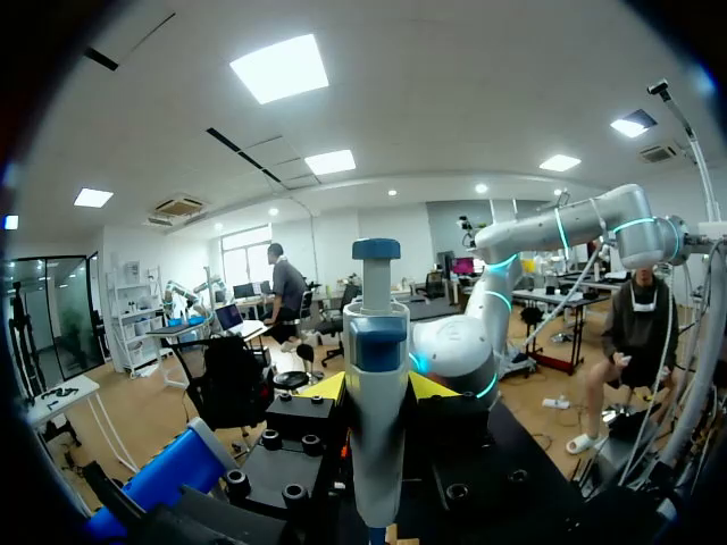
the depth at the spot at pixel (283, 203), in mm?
4016 mm
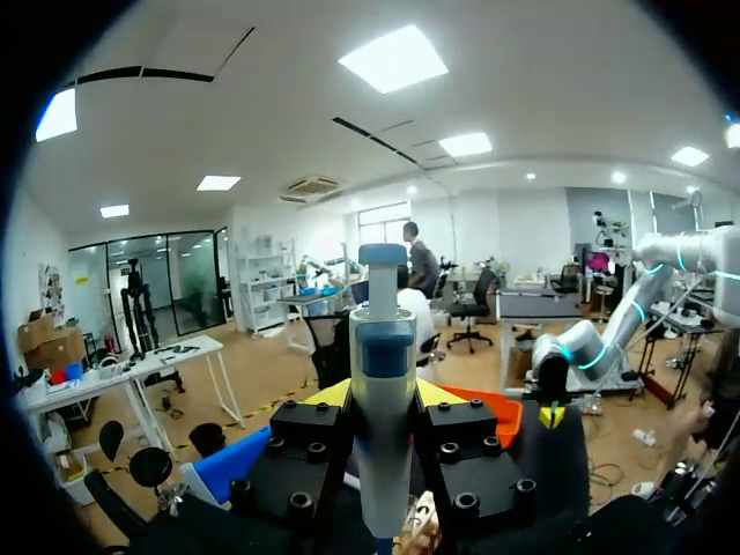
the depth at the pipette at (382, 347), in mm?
76 mm
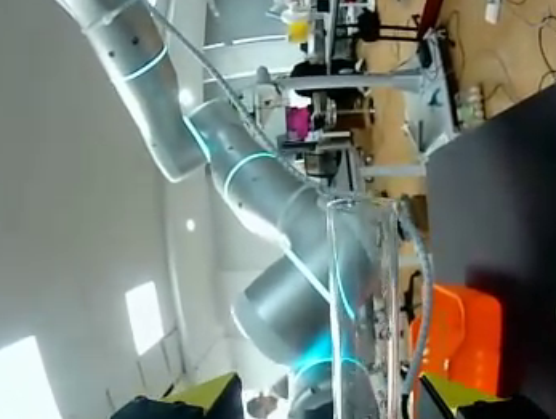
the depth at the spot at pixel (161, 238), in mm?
3698 mm
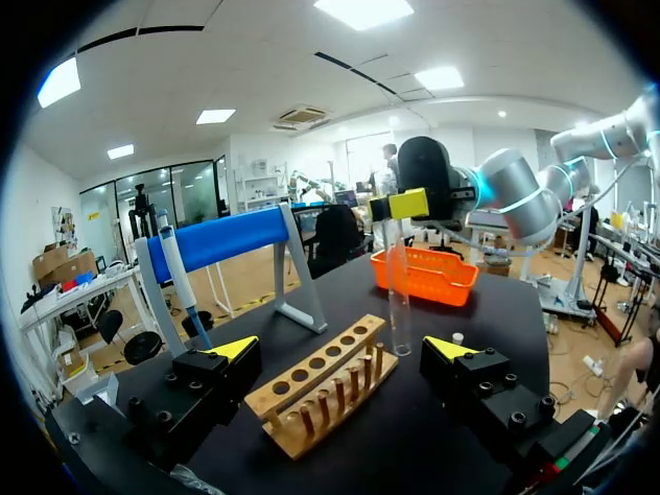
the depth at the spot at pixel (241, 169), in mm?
4366 mm
